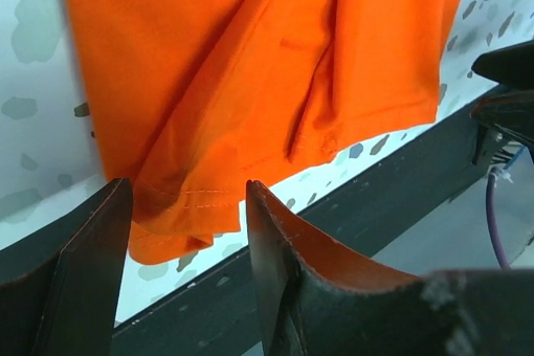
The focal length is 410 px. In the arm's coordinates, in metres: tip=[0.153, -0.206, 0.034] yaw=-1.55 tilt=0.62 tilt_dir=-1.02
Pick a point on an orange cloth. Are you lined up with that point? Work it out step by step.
Orange cloth: at (262, 9)
Spot straight below the gripper: (173, 169)
Gap right in the picture ≈ 0.040 m
Gap up in the picture ≈ 0.054 m
Picture right, in the arm's axes = (cos(yaw), sin(yaw)) = (cos(-1.55), sin(-1.55)) = (0.021, -1.000)
Picture up, in the arm's axes = (-sin(yaw), cos(yaw)) = (1.000, 0.021)
Move = gap right * picture right + gap up * picture up = 0.040 * (0.021, -1.000) + 0.054 * (1.000, 0.021) = (0.055, -0.039) m
Target = tip + move = (0.153, -0.206) + (0.055, -0.039) = (0.208, -0.245) m
Distance to move = sqrt(0.055^2 + (-0.039)^2) = 0.067 m
Lined up (within 0.02 m)? 0.067 >= 0.02, so no
